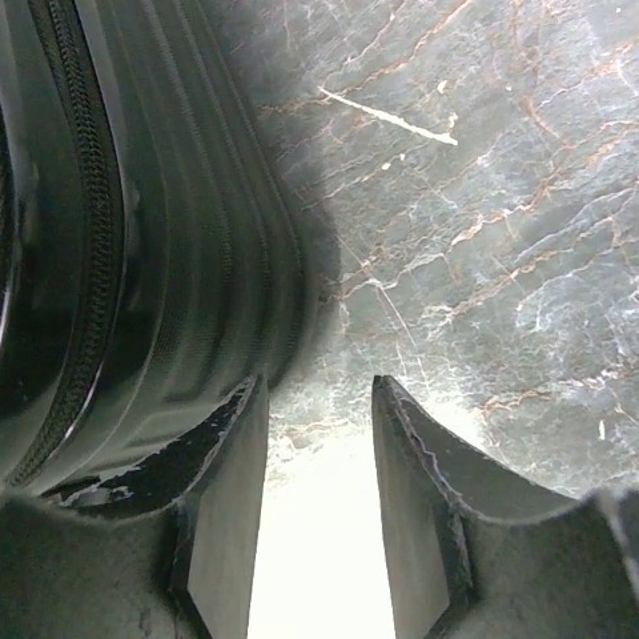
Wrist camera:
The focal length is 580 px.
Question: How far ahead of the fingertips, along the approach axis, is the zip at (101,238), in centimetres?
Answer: Measured along the approach axis, the fingertips are short of the zip at (101,238) by 1.1 cm.

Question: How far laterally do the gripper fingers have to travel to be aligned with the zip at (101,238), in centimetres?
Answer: Measured left/right from the fingertips, the zip at (101,238) sits 4.7 cm to the left.

